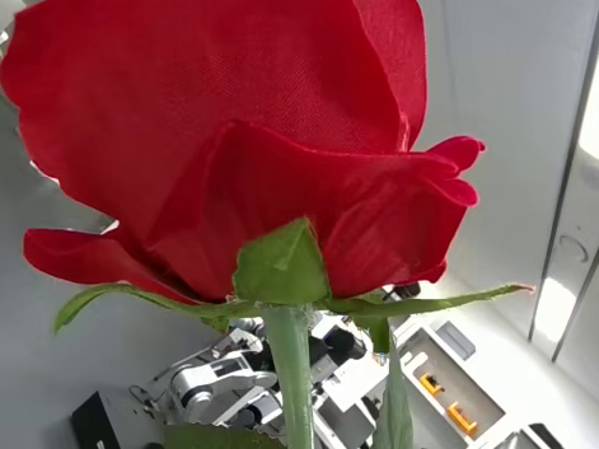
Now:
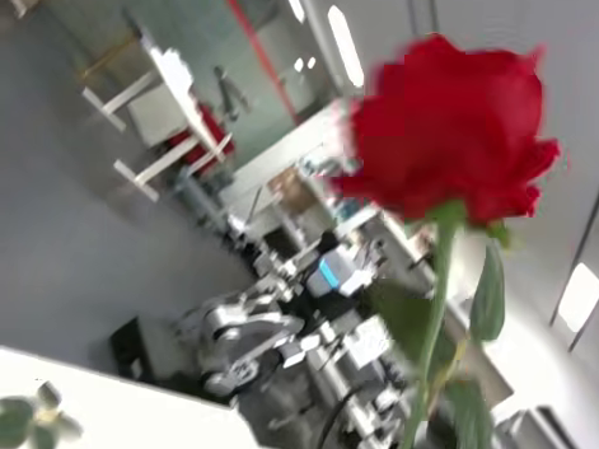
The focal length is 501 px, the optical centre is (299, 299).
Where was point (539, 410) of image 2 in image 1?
[533, 427]
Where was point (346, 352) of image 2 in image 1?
[327, 398]
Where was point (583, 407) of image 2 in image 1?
[575, 418]
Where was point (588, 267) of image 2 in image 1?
[557, 281]
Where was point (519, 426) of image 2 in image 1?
[515, 447]
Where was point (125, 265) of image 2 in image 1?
[84, 336]
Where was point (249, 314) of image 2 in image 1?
[219, 373]
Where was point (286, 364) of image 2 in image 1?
[264, 420]
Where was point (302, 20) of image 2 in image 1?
hidden
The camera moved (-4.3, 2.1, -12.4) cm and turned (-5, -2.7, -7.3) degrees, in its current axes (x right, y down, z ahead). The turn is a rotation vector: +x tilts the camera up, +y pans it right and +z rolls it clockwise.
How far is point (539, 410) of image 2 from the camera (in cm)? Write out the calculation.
In image 1: (533, 427)
Lens distortion: small
Corrected for the turn = (533, 427) rotated by (5, 2.7, 7.3) degrees = (541, 414)
Shift in y = 414 − 410 = 4 px, too small to triangulate
Estimated depth ≈ 518.3 cm
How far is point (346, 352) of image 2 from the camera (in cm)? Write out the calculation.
In image 1: (327, 398)
Lens distortion: small
Corrected for the turn = (327, 398) rotated by (5, 2.7, 7.3) degrees = (340, 358)
Shift in x = 340 − 346 = -6 px, too small to triangulate
Estimated depth ≈ 332.0 cm
